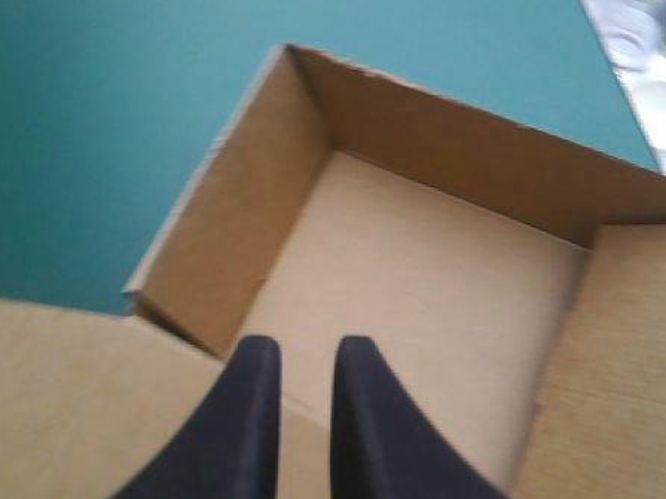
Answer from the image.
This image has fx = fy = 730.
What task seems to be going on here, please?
Possibly handling a box's flaps

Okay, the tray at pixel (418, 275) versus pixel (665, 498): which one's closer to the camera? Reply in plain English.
For the tray at pixel (418, 275) versus pixel (665, 498), closer to the camera is pixel (665, 498).

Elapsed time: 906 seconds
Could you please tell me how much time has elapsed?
The elapsed time is 906 seconds.

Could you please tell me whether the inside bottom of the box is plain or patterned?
The inside bottom of the box looks plain, with no printed pattern.

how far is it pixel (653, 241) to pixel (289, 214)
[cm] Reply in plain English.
As the crow flies, pixel (653, 241) to pixel (289, 214) is 21.7 cm.

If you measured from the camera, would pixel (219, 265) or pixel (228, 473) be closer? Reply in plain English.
When pixel (219, 265) and pixel (228, 473) are compared by distance to the camera, the closer is pixel (228, 473).

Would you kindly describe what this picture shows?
Two dark gripper fingers reach over an open, empty brown cardboard box on a teal-green surface.

